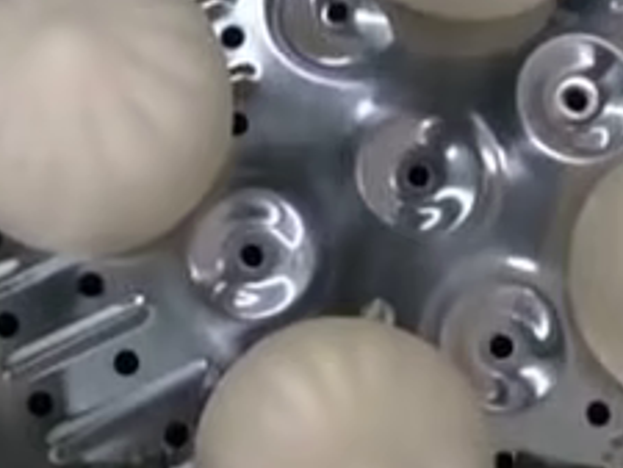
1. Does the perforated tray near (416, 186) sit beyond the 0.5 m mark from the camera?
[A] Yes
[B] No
[B] No
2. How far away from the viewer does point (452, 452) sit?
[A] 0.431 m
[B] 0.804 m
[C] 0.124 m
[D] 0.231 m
[D] 0.231 m
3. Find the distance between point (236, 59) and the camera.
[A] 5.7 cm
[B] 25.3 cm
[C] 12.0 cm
[B] 25.3 cm
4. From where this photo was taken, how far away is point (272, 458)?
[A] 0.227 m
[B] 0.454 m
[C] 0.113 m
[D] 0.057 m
[A] 0.227 m
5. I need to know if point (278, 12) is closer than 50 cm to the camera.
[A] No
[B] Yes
[B] Yes
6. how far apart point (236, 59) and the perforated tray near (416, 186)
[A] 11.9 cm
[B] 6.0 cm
[B] 6.0 cm
